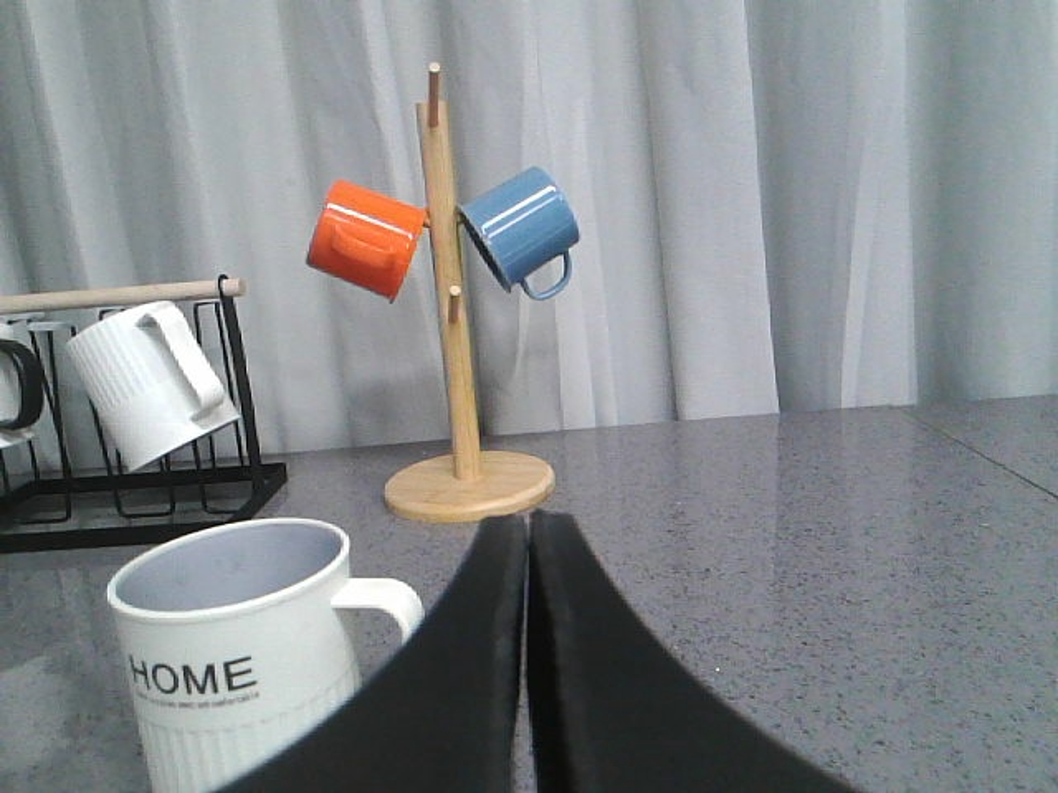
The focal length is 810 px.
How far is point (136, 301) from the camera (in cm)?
61.8
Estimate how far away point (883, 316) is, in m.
0.777
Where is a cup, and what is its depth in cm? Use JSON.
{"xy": [233, 635], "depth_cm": 26.0}
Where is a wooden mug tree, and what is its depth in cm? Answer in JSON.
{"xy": [471, 483], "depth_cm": 64.3}
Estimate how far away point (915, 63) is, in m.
0.743
